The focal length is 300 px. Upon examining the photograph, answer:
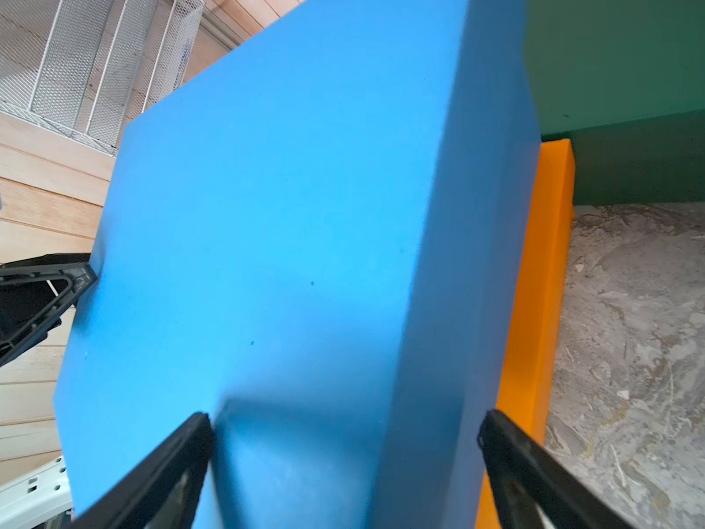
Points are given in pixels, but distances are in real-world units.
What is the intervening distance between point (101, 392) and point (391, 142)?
21.3cm

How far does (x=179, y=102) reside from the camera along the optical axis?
193 millimetres

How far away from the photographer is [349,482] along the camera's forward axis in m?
0.065

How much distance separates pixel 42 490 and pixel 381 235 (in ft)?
1.806

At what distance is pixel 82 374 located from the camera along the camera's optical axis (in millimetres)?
211

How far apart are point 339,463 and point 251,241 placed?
0.071 meters

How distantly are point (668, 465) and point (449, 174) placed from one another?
0.255 metres

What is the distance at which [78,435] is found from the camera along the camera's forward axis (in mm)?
190

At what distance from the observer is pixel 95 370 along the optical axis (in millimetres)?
193

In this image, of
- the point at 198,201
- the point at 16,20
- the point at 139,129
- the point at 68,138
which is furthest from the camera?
the point at 68,138

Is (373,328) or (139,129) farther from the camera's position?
(139,129)

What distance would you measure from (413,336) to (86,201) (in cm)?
76.1

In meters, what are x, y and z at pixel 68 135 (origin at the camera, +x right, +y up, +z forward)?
(-0.503, 0.214, 0.517)

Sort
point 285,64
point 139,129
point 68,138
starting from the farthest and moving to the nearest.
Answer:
point 68,138 → point 139,129 → point 285,64

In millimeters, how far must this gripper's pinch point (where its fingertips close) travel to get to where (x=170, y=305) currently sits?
101

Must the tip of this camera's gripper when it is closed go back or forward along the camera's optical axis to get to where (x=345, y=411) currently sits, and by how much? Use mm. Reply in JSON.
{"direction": "back", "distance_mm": 26}

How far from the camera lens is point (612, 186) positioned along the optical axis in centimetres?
20.3

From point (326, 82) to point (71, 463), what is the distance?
0.256 metres

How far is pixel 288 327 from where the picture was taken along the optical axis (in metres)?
0.086

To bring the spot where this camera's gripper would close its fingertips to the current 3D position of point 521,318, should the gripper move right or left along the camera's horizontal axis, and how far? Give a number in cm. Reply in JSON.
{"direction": "right", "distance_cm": 8.7}

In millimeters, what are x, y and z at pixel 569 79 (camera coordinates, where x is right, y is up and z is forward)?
(117, 93, 159)

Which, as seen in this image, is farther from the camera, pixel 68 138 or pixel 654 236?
pixel 68 138

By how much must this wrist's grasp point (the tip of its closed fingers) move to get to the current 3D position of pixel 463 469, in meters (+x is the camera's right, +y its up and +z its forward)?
(0.036, -0.012, 0.001)

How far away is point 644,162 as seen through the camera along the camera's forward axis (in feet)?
0.558

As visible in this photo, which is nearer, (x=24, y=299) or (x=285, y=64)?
(x=285, y=64)

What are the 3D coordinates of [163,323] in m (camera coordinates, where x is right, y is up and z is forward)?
(-0.089, -0.026, 0.139)

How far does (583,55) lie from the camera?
0.516ft
